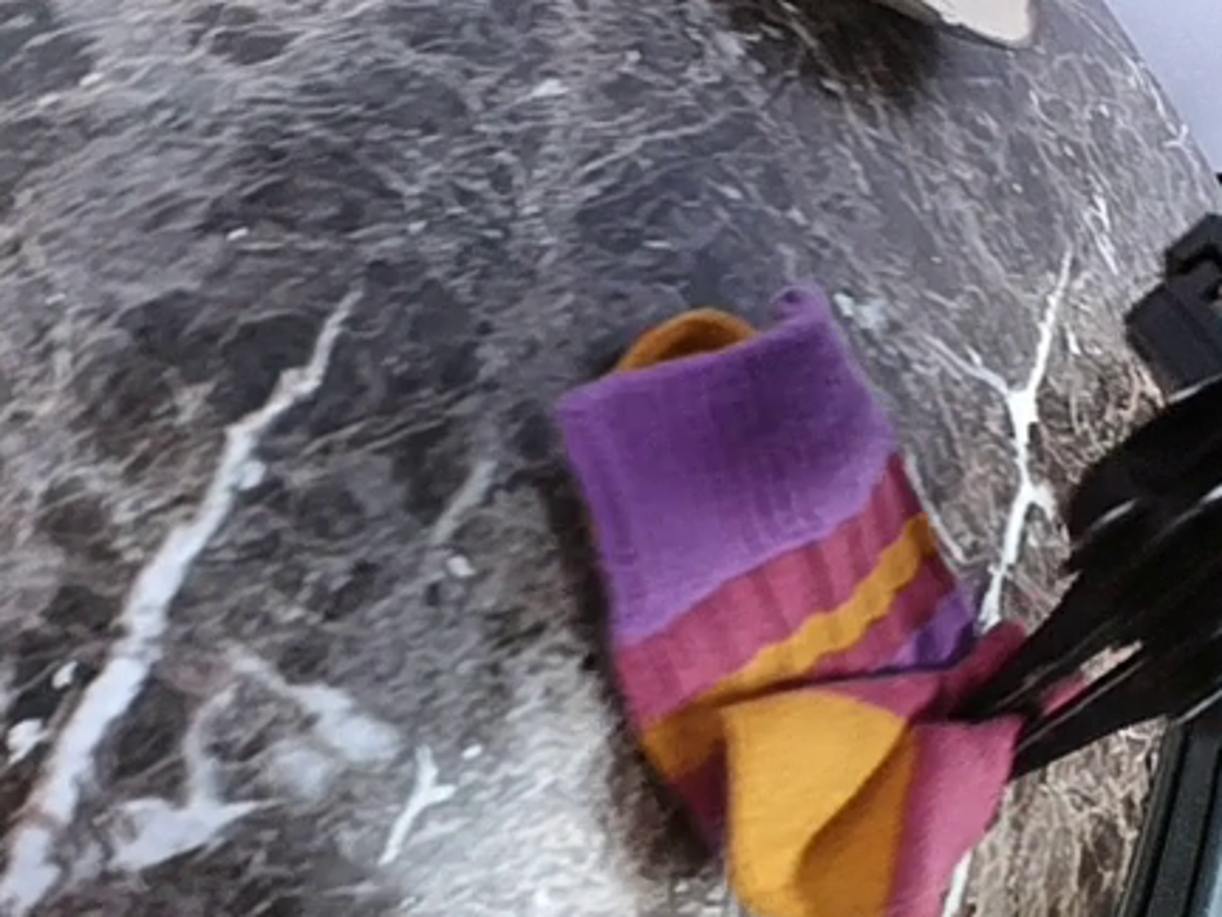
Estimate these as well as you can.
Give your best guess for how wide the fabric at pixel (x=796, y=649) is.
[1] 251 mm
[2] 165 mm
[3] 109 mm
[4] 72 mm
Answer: 3
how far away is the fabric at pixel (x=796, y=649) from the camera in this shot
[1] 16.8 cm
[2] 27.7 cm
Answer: 1
